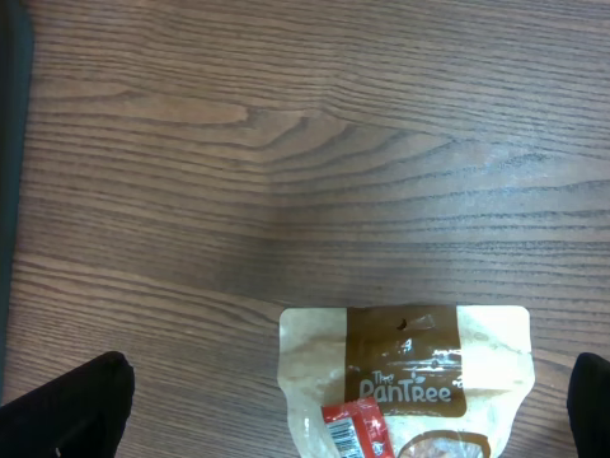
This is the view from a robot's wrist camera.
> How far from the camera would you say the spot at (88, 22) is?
29.0 centimeters
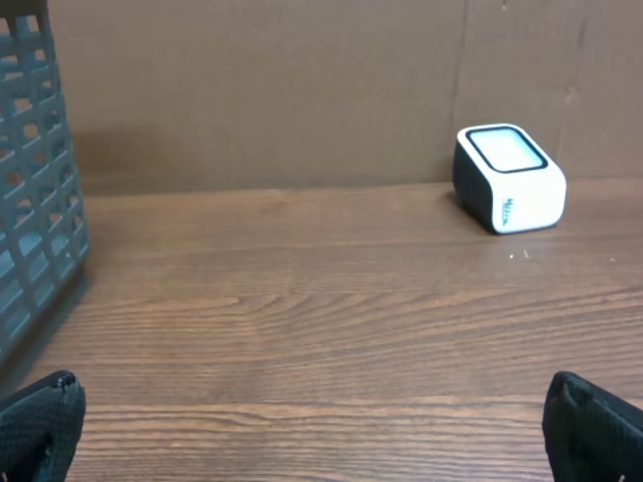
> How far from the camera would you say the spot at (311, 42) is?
54.0 centimeters
